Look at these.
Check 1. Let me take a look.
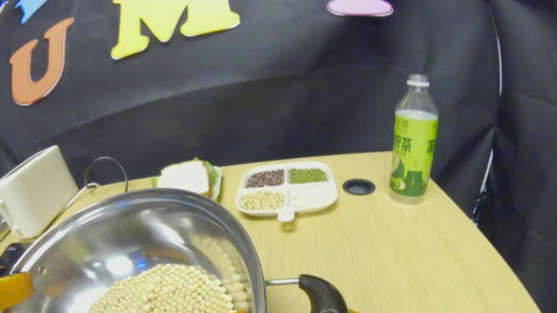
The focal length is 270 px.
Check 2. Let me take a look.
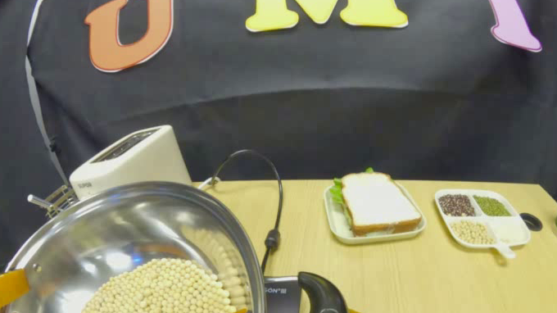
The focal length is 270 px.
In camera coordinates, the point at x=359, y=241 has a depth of 0.331m.
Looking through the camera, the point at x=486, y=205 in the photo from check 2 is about 0.353m away.
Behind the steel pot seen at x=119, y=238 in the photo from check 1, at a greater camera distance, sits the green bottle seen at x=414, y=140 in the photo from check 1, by 0.083m.
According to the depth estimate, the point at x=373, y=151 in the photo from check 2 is 0.595m from the camera.
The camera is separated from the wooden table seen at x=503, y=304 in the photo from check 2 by 0.178m.
